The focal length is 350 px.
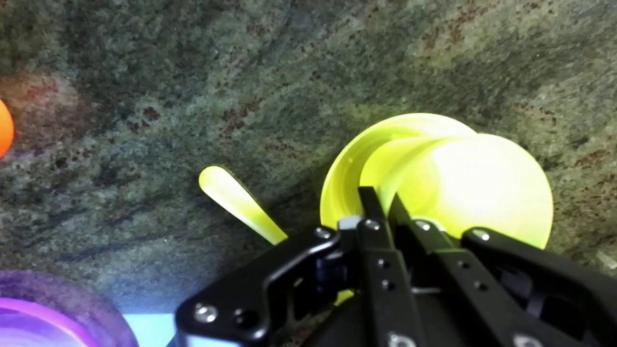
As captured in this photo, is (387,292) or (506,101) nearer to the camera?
(387,292)

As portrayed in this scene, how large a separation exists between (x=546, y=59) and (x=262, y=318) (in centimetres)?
27.4

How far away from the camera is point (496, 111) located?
0.262 m

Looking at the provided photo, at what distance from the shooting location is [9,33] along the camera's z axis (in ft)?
0.762

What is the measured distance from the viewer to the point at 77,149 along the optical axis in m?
0.253

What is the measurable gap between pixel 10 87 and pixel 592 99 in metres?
0.413

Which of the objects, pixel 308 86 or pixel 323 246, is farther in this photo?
pixel 308 86

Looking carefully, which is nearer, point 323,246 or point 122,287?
point 323,246

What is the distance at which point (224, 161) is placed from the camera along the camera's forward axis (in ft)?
0.854

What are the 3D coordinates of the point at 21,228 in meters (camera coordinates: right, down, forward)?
(-0.217, 0.040, 0.265)

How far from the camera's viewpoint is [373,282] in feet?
0.296

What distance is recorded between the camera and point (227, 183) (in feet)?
0.853

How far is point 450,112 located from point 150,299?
275 millimetres

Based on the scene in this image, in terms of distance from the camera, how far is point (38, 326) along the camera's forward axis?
28.0 centimetres

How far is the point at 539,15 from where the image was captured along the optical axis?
247mm

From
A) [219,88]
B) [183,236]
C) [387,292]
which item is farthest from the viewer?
[183,236]

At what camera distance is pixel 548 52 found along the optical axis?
9.97 inches

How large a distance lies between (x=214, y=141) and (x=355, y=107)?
0.106 meters

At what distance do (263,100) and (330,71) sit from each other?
0.170ft

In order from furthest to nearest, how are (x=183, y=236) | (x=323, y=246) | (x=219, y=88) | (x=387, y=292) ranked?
(x=183, y=236) > (x=219, y=88) > (x=323, y=246) > (x=387, y=292)

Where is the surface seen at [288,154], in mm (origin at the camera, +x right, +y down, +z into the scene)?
(-17, -15, 262)

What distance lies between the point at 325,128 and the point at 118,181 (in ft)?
0.514

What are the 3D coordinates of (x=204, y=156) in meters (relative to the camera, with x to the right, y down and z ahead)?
(-0.078, -0.013, 0.259)
